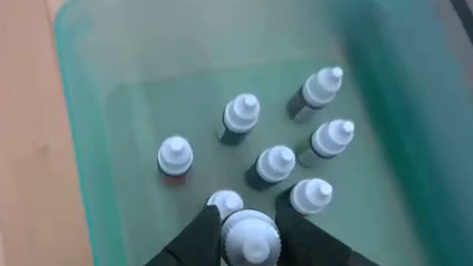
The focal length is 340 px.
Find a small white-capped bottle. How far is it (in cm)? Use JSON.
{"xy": [317, 93], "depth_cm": 18.8}
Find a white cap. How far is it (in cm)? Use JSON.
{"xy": [175, 152], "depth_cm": 15.6}
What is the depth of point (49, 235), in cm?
18.0
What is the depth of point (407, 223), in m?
0.21
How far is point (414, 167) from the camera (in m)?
0.21
